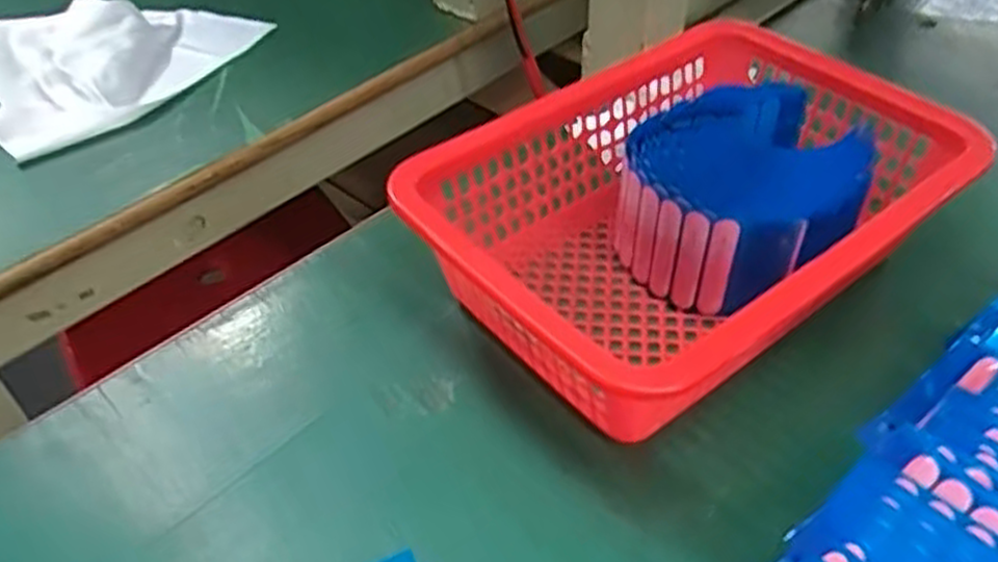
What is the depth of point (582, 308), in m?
0.326
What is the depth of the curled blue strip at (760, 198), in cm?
37.3
